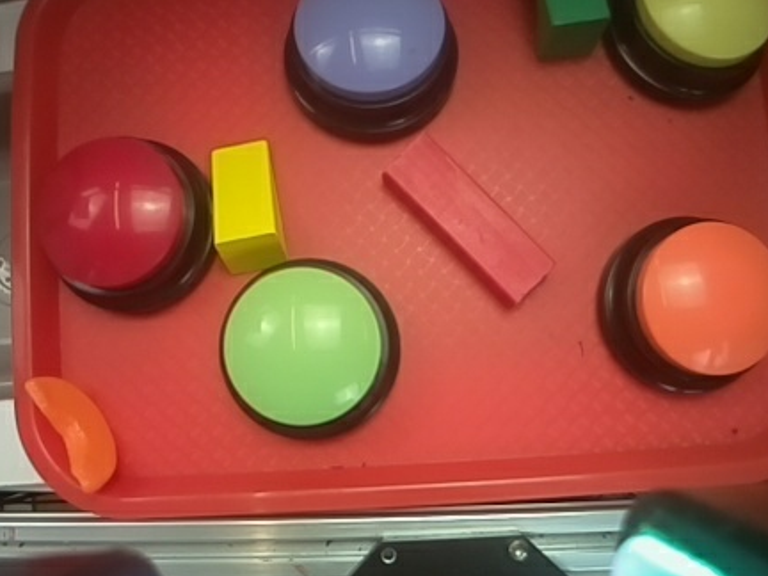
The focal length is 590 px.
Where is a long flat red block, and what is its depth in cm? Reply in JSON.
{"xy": [468, 216], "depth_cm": 27.7}
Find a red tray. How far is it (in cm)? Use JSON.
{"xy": [575, 404], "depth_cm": 29.1}
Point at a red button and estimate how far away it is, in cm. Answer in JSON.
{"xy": [118, 212], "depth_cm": 26.0}
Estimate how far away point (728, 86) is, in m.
0.283
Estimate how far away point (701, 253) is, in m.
0.260
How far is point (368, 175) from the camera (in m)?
0.295
